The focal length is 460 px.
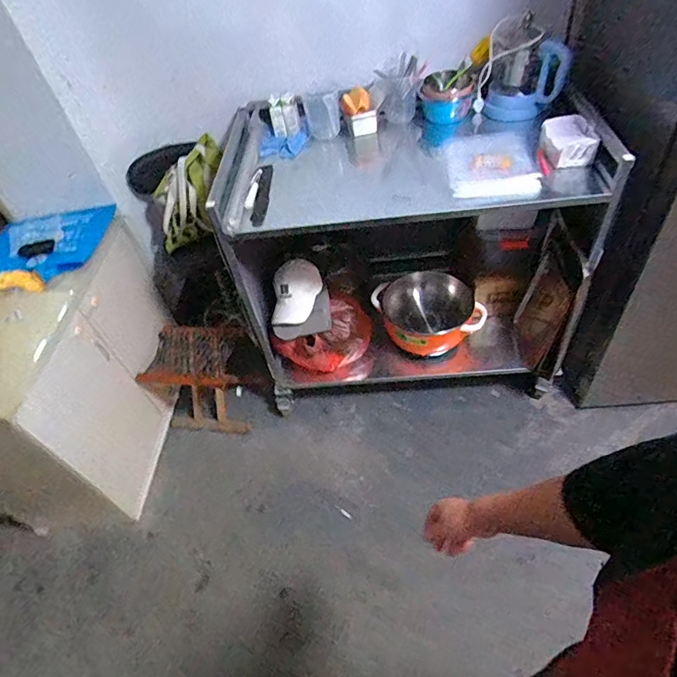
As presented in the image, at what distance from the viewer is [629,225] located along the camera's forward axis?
1.262 m

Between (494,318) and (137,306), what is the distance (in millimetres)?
1418

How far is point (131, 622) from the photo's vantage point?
145.2cm

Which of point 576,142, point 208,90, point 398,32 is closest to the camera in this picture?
point 576,142

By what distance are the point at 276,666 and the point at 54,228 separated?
5.151 feet

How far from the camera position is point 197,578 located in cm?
151.6

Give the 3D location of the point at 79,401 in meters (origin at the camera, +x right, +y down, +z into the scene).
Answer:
(-0.800, 0.195, 1.430)

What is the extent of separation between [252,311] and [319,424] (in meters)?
0.540

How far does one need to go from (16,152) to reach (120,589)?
149.7 centimetres

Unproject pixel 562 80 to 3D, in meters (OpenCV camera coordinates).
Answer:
(0.641, -0.738, 1.325)

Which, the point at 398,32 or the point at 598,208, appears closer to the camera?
the point at 598,208

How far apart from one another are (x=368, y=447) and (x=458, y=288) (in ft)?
2.261

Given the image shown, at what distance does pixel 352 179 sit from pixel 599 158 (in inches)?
27.40

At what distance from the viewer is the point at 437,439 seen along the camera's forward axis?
169.8cm

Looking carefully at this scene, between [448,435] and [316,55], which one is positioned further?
[448,435]

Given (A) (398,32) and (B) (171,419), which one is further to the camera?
(B) (171,419)

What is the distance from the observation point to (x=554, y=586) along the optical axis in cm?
131.1

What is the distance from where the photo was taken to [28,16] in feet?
4.142

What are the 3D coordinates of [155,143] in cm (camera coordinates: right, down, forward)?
(-65.8, -70.3, 166.9)

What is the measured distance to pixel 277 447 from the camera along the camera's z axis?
177.4cm

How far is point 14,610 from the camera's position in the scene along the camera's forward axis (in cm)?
150.3

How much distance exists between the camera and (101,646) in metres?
1.407

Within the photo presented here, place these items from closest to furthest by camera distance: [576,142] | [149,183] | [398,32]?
1. [576,142]
2. [398,32]
3. [149,183]
